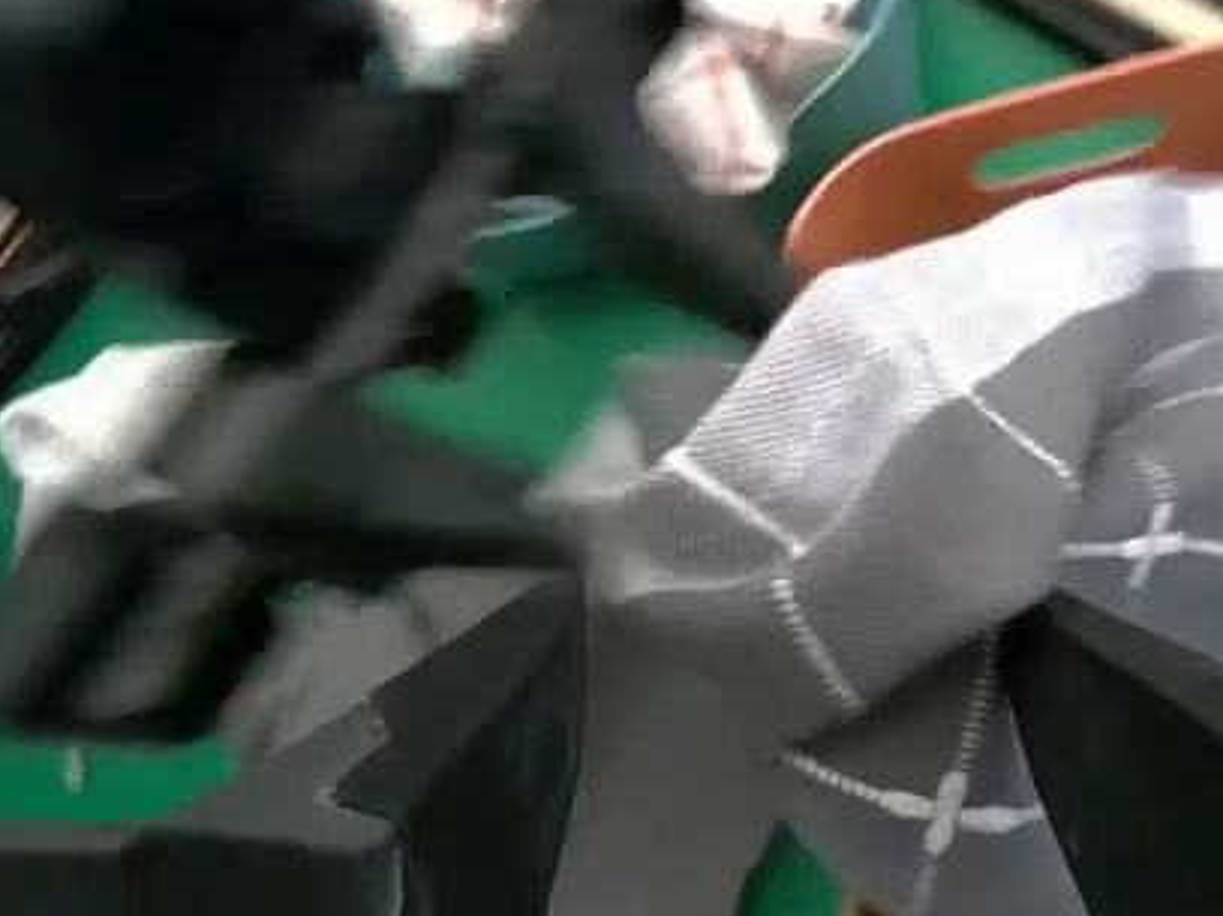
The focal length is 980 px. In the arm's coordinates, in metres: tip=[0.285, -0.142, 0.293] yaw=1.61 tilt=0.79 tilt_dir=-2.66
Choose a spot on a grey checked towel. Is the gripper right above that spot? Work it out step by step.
Grey checked towel: at (1134, 400)
Where the gripper would land: (803, 617)
Offset right in the image ≈ 0.037 m
Offset up in the image ≈ 0.026 m
Image right, in the arm's axes = (cos(yaw), sin(yaw)) = (cos(1.61), sin(1.61)) = (-0.039, 0.999)
Image up, in the arm's axes = (-sin(yaw), cos(yaw)) = (-0.999, -0.039)
Move = offset right · image right + offset up · image up = 0.037 · (-0.039, 0.999) + 0.026 · (-0.999, -0.039) = (-0.027, 0.036) m
Goal = tip + move = (0.285, -0.142) + (-0.027, 0.036) = (0.258, -0.106) m
Distance to move = √((-0.027)² + 0.036²) = 0.045 m
Lined up (within 0.02 m)? 0.045 ≥ 0.02, so no
